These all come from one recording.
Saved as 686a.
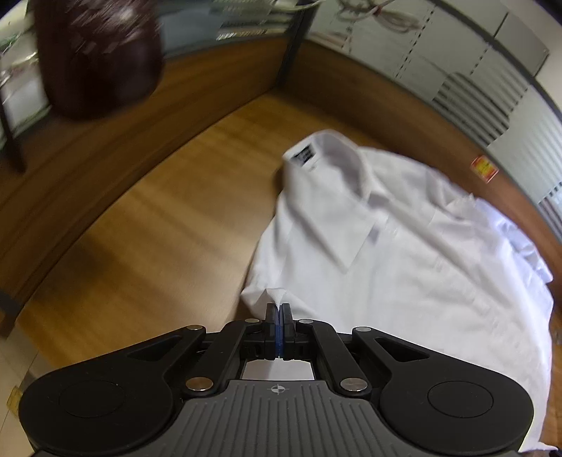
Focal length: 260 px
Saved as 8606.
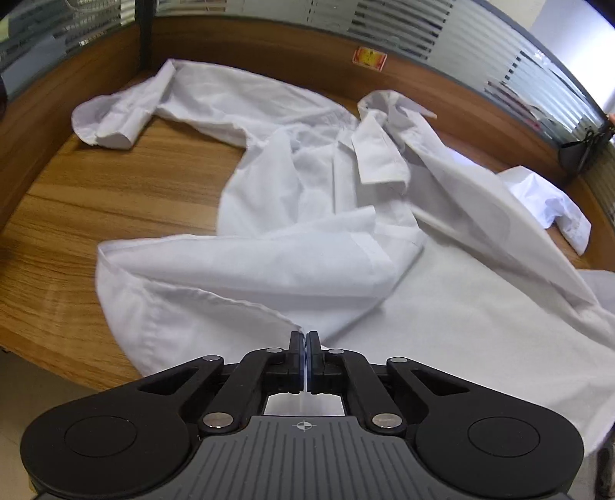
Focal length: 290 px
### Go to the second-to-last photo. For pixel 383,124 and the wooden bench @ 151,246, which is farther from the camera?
pixel 383,124

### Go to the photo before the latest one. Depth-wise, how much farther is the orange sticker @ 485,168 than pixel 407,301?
roughly 135 mm

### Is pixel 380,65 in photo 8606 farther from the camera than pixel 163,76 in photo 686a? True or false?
true

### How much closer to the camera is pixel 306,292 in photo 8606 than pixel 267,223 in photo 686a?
86 mm

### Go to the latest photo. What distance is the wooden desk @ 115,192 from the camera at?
roughly 259 mm

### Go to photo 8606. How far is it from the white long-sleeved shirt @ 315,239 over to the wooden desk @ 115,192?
roughly 237 mm

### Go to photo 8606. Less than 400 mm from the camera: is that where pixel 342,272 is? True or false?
true

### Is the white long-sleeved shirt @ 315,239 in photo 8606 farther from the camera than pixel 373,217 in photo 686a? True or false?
false

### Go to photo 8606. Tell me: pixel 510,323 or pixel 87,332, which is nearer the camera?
pixel 87,332

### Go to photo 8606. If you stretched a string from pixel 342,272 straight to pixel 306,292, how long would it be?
roughly 29 mm

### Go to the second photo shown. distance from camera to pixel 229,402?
roughly 63 mm

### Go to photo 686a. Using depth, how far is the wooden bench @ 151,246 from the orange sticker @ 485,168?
roughly 579 mm

